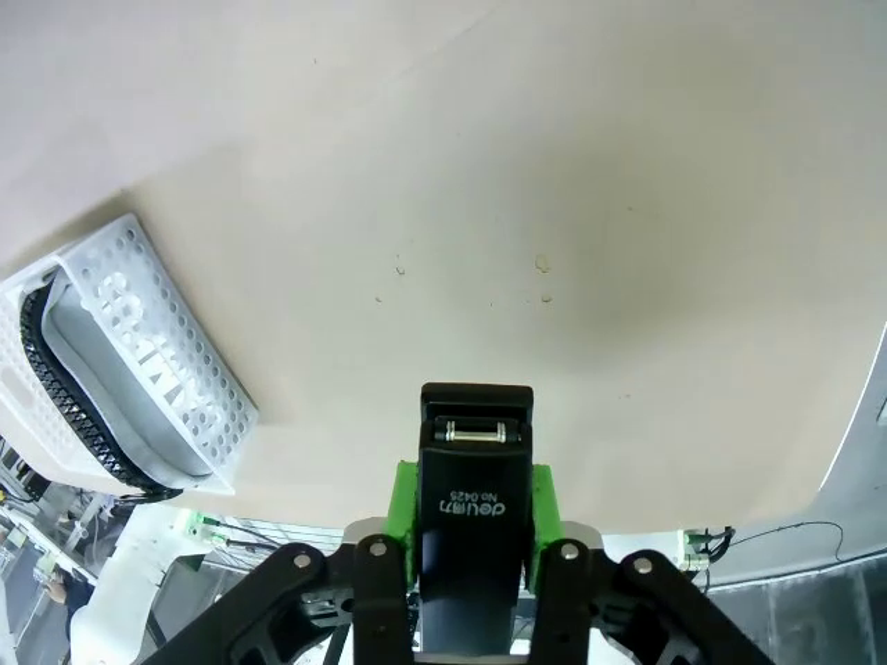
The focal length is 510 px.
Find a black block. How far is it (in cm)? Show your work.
Location: (476, 450)
Edges: (414, 516), (532, 522)
Apparent span = √((532 − 414)² + (522 − 516)²) = 118 px
Physical span ≈ 2.9 cm
Depth = focal length × physical span ÷ apparent span = 510 × 2.9 ÷ 118 = 12.5 cm
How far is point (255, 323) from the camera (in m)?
0.33
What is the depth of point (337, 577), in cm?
9.9
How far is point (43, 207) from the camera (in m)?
0.31
